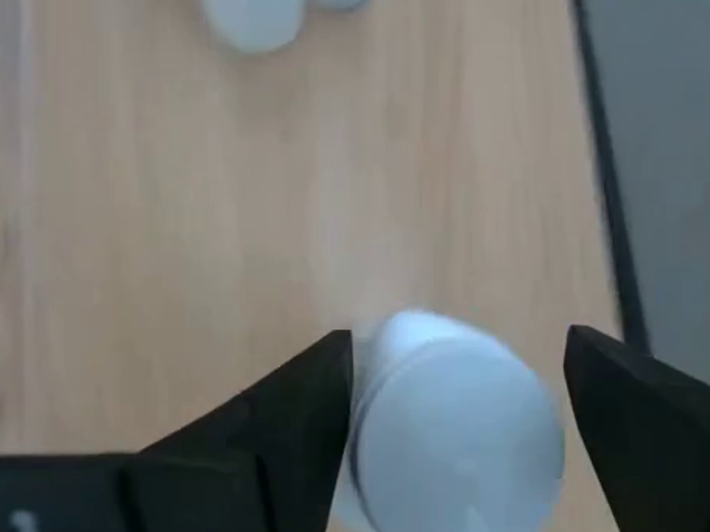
<question>Estimate the camera's range to the point at (676, 64). I need it in millimetres. Roughly is fine. Digits only.</question>
<answer>1167</answer>
<question>Estimate the camera's range to the point at (671, 159). I need it in millimetres. Roughly is fine. Digits only.</question>
<answer>1125</answer>
<question>Estimate the camera's range to the point at (154, 187). I need it in millimetres. Roughly is fine. Digits only.</question>
<answer>329</answer>
<question>Estimate the camera's range to the point at (651, 58). I need it in millimetres. Roughly is fine. Digits only.</question>
<answer>1159</answer>
<question>Estimate the camera's range to the point at (77, 87). I need it in millimetres. Roughly is fine. Digits only.</question>
<answer>334</answer>
<question>Estimate the camera's range to the point at (321, 86). I need it in millimetres. Roughly is fine. Digits only.</question>
<answer>358</answer>
<question>Need depth of the point at (298, 203) from the camera. I need it in millimetres. Roughly is fine. Digits only.</question>
<answer>340</answer>
<question>distance from the point at (154, 187) to the point at (321, 86) (millimetres)? Roughly is fine. Digits only.</question>
<answer>130</answer>
